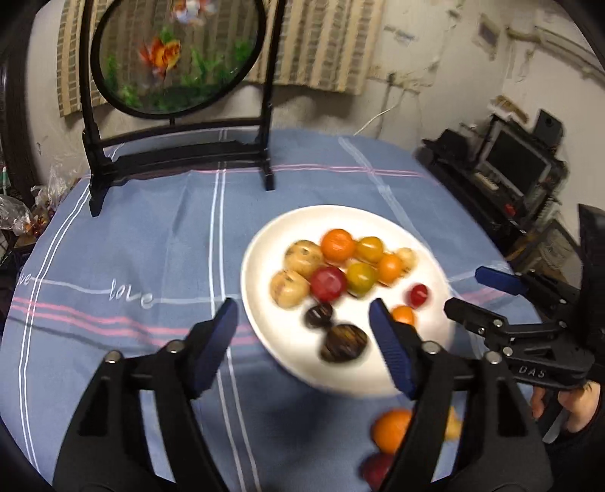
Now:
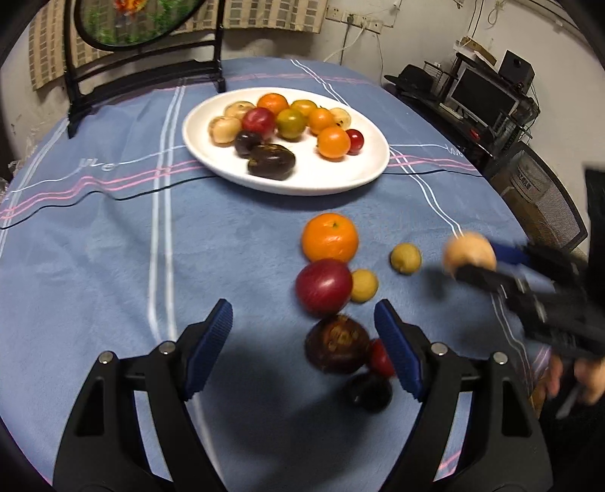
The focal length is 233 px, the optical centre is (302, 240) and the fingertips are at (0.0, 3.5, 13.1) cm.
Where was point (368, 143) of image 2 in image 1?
[435, 297]
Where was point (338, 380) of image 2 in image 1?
out of view
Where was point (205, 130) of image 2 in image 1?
[266, 283]
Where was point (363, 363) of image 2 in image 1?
out of view
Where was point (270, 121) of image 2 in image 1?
[342, 288]
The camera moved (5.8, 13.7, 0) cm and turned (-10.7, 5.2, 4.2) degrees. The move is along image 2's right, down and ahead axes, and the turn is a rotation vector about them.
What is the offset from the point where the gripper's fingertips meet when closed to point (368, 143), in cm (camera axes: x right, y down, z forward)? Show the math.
Match in image 1: (435, 297)
Lens distortion: too large to triangulate
Depth by eye ≈ 29.0 cm
Right of the camera ≈ 9.1 cm
Down from the camera ≈ -13.2 cm
Offset = (right, down, depth) - fingertips = (9.1, -13.2, 29.0) - (0.0, 3.5, 13.1) = (9.1, -16.7, 15.9) cm
Is that point where the fingertips would close? no
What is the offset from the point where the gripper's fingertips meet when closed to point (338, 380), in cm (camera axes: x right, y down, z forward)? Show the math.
Match in image 1: out of view, so can't triangulate
Depth by eye ≈ 13.4 cm
Right of the camera ≈ 2.5 cm
Down from the camera ≈ 9.4 cm
Offset = (right, down, depth) - fingertips = (2.5, 9.4, 13.4) - (0.0, 3.5, 13.1) = (2.5, 5.9, 0.3) cm
Is that point where the fingertips would close? no
